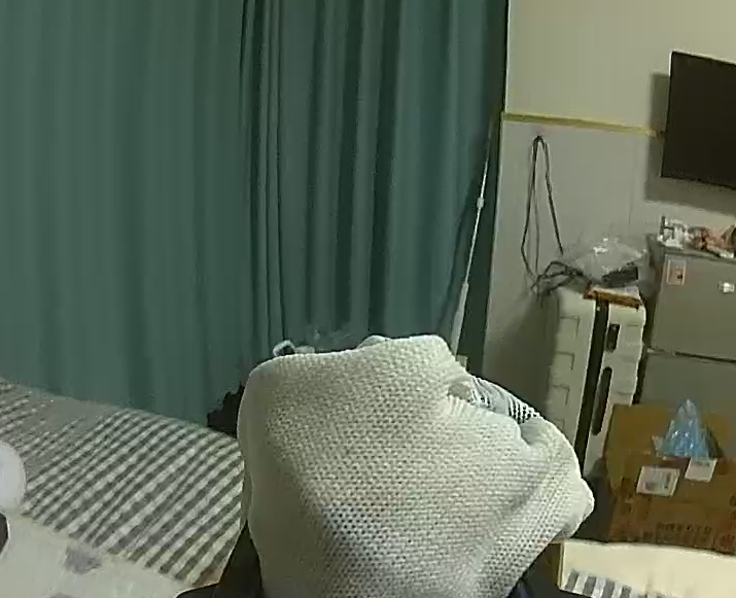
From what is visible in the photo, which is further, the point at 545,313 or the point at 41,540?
the point at 545,313

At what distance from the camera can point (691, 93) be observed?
179.4 centimetres

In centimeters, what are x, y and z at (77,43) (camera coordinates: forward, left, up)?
(138.0, 71.9, 65.3)

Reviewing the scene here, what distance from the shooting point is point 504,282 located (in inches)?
86.37

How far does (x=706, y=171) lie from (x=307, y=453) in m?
2.12

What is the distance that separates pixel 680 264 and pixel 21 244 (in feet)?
5.60

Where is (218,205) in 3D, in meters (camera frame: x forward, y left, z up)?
(2.152, 0.515, 0.330)

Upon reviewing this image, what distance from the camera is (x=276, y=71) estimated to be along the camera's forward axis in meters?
2.24

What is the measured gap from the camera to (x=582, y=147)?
79.40 inches

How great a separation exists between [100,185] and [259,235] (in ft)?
2.88

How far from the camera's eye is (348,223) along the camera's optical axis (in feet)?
7.72

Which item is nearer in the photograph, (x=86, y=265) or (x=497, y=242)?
(x=86, y=265)

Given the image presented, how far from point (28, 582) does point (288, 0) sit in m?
2.21

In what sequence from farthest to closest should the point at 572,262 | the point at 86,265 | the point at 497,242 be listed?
1. the point at 497,242
2. the point at 572,262
3. the point at 86,265

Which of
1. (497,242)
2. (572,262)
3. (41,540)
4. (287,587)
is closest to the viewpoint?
(287,587)

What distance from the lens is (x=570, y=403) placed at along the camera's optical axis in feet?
5.85

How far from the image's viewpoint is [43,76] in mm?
1296

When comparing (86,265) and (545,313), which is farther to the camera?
(545,313)

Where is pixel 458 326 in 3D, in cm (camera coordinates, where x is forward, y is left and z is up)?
(223.6, -32.0, -9.7)

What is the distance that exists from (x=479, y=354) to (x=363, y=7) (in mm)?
1339

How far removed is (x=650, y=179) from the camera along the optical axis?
195.5 cm

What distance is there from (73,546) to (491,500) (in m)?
0.56

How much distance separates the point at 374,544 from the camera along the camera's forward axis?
0.09 metres
